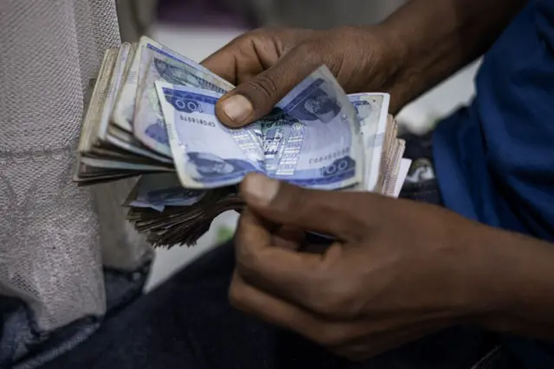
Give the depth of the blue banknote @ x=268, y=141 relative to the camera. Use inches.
Its depth is about 28.6 inches.

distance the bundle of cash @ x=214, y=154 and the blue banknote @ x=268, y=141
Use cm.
Straight line: 6.2 centimeters.

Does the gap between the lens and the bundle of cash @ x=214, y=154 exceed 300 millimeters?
Yes

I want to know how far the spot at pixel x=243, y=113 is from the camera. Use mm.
The camera is 704 millimeters from the spot at pixel x=243, y=113.

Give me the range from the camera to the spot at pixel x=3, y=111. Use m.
It's roughly 0.702 meters from the lens.

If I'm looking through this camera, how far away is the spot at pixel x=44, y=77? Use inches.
Looks like 27.7 inches.

